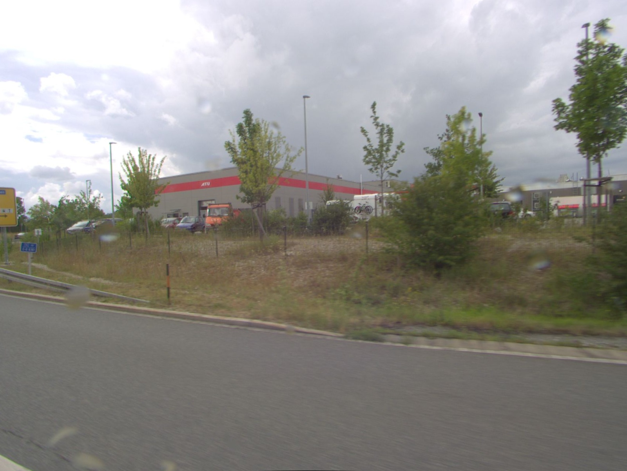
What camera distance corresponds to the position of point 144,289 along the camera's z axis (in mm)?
10284

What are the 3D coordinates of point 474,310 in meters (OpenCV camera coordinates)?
(3.36, 1.50, 8.06)

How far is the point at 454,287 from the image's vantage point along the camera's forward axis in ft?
31.6

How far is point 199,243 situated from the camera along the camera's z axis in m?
19.1

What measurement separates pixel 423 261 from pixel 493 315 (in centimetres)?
389

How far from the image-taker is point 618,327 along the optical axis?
647cm

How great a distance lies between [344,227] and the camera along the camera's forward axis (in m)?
19.8

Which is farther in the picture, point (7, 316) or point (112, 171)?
point (112, 171)

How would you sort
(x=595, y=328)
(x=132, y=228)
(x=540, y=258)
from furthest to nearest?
(x=132, y=228) → (x=540, y=258) → (x=595, y=328)

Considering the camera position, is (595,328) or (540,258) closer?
(595,328)

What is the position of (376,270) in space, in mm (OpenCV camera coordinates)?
(1827, 974, 11289)

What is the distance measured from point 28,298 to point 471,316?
1107 centimetres

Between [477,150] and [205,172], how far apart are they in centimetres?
4162

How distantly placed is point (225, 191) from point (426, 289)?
133 feet

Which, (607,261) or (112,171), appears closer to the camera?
(607,261)

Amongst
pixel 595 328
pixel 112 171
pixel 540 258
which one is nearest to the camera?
pixel 595 328

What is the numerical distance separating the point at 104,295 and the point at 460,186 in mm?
9737

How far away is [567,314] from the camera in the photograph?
7.93m

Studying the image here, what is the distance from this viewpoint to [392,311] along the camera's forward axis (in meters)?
7.58

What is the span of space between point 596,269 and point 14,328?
1227cm

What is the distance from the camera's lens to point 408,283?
33.5ft

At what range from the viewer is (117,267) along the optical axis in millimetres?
15156

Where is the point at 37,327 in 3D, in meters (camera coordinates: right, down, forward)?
(-4.98, 1.58, 6.82)
